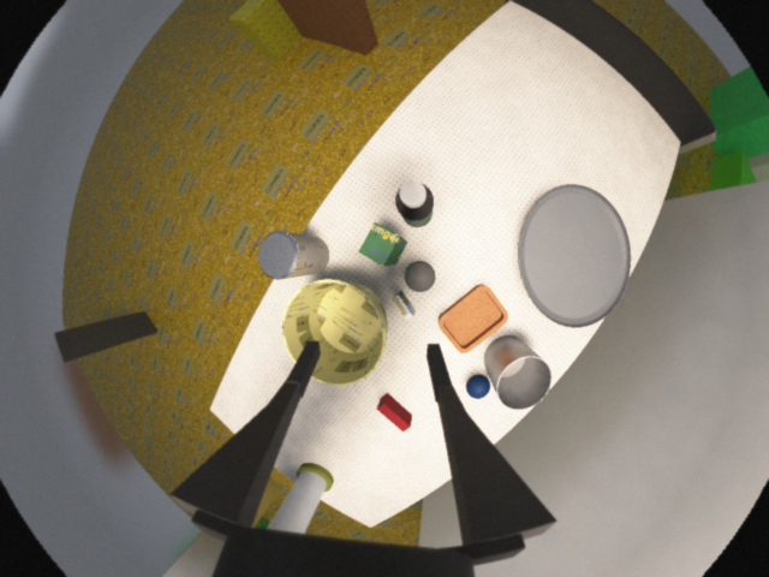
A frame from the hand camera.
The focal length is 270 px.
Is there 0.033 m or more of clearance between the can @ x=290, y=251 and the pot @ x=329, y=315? No.
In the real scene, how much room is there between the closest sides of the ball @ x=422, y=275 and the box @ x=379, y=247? Roughly 0.019 m.
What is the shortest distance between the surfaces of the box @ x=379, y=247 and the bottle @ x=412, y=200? Roughly 0.025 m.
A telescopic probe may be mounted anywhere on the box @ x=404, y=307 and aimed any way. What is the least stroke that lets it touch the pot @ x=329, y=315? Roughly 0.019 m.
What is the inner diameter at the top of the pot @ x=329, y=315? Roughly 0.144 m.
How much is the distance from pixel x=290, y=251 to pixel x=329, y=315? Roughly 0.156 m.
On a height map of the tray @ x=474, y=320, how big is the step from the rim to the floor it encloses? Roughly 0.017 m.
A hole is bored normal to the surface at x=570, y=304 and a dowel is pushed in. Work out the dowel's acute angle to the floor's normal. Roughly 0 deg.
